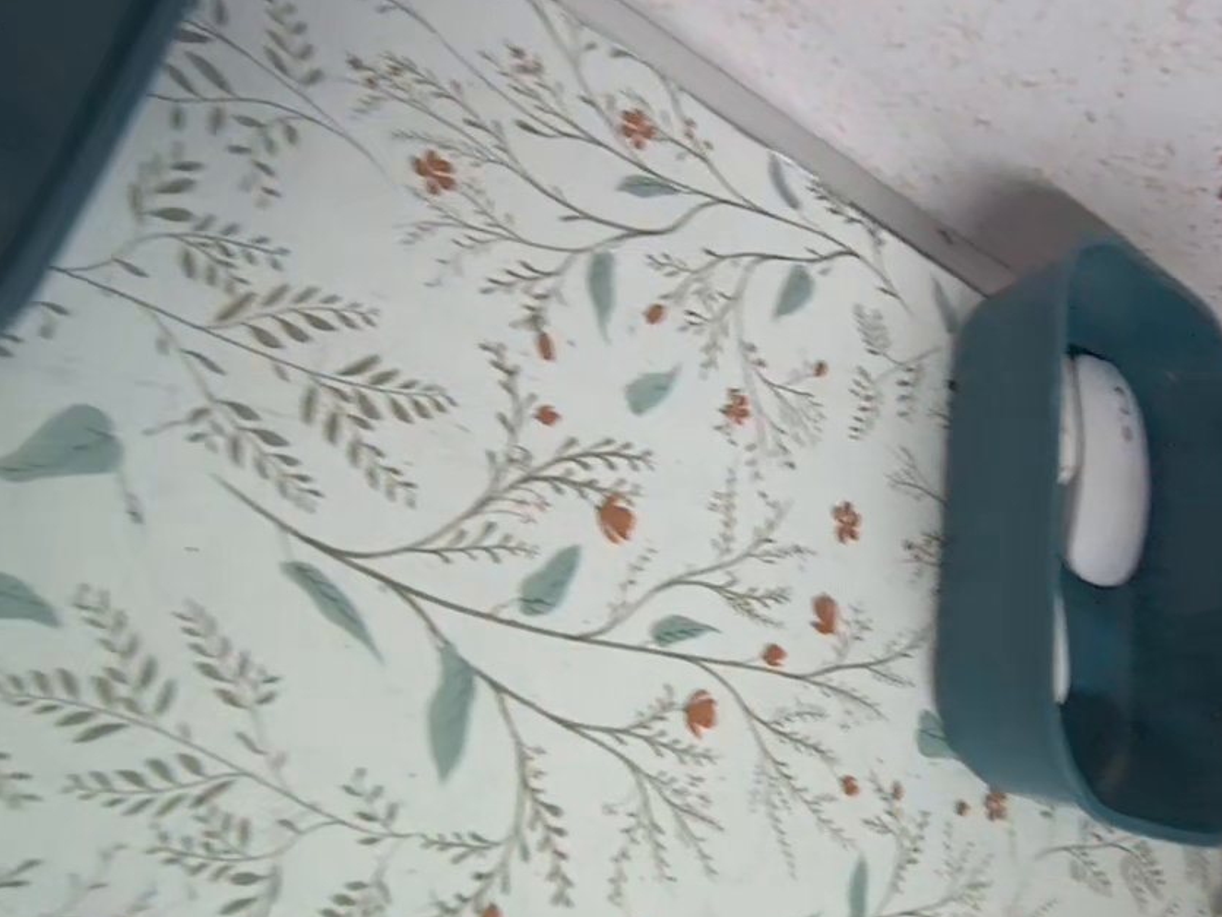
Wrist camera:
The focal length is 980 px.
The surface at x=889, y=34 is 4 centimetres above the table.
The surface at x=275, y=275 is 0 centimetres above the table.
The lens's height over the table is 29 centimetres.
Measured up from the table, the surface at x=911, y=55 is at 4 centimetres.
